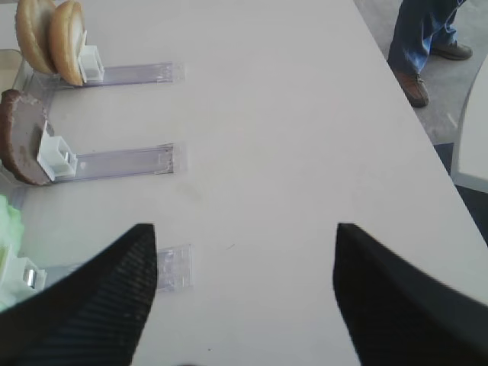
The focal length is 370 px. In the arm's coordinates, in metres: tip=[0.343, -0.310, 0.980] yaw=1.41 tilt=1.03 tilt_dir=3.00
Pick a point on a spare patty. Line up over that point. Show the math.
Spare patty: at (21, 136)
Going straight down, the gripper lands: below the image
Error right in the image ≈ -0.199 m
Error up in the image ≈ 0.170 m
Image right, in the arm's axes = (cos(yaw), sin(yaw)) = (cos(1.41), sin(1.41)) = (0.160, 0.987)
Image up, in the arm's axes = (-sin(yaw), cos(yaw)) = (-0.987, 0.160)
Move = error right × image right + error up × image up = -0.199 × (0.160, 0.987) + 0.170 × (-0.987, 0.160) = (-0.200, -0.169) m
Goal = tip + move = (0.343, -0.310) + (-0.200, -0.169) = (0.143, -0.479) m
Length of the move = √((-0.200)² + (-0.169)²) = 0.262 m
Lined up already (within 0.02 m)? 0.262 ≥ 0.02, so no
